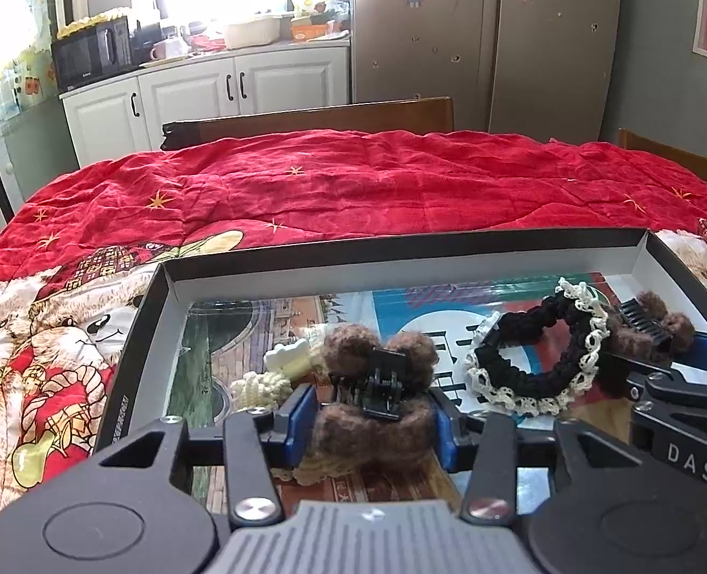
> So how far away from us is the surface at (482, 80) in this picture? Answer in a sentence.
The depth at the surface at (482, 80) is 111.5 cm.
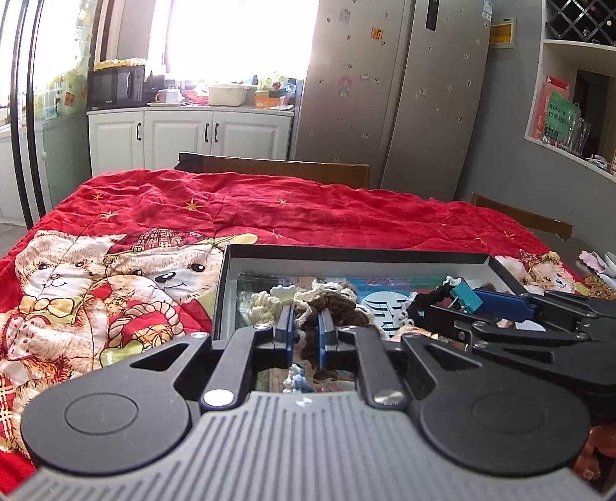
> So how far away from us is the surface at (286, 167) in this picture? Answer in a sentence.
The depth at the surface at (286, 167) is 65.9 cm.
